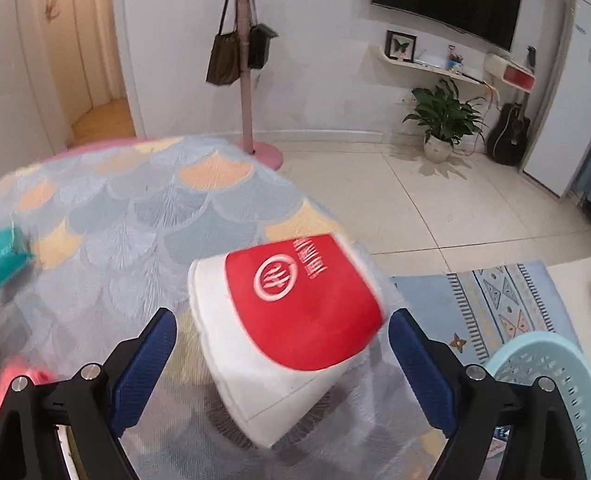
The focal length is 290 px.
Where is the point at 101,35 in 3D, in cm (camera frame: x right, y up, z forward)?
(-195.3, 209.7, 184.3)

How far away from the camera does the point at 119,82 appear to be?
2.34 metres

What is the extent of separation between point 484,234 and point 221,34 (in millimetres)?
1630

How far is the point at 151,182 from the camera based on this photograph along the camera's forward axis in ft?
0.67

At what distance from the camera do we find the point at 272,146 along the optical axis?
1.60m

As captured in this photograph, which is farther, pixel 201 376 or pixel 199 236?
pixel 199 236

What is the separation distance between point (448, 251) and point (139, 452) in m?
1.33

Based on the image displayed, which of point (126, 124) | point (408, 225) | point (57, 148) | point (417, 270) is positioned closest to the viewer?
point (417, 270)

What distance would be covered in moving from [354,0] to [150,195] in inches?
61.29

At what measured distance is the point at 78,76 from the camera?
6.347 ft

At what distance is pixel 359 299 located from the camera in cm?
10.1

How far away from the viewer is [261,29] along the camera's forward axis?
0.99 metres

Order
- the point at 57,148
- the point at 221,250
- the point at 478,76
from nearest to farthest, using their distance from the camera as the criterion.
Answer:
the point at 221,250
the point at 478,76
the point at 57,148

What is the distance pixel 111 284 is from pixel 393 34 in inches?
67.89

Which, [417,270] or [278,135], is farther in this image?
[278,135]

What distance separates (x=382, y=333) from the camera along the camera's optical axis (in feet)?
0.45

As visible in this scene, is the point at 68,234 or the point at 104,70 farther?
the point at 104,70

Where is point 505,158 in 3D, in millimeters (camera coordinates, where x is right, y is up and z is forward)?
(1701, 652, 1787)

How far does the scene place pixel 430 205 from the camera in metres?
1.38

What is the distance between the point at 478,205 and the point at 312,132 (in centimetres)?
110.2

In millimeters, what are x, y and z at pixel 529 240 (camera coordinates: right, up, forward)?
(1391, -5, 1274)

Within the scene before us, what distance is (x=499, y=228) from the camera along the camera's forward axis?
1317 millimetres

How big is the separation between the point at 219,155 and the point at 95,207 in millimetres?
114
